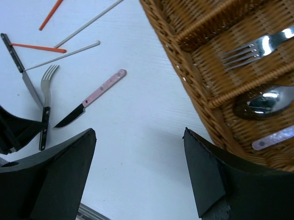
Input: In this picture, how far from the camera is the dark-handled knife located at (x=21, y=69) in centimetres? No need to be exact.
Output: 43 centimetres
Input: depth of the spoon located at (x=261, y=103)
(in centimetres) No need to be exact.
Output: 22 centimetres
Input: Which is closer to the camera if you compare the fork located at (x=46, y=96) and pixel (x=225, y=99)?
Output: Pixel (x=225, y=99)
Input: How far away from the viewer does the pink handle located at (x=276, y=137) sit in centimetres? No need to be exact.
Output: 22 centimetres
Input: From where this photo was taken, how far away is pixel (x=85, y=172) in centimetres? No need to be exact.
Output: 12 centimetres
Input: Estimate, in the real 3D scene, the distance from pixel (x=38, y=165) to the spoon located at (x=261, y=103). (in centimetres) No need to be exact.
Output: 24 centimetres
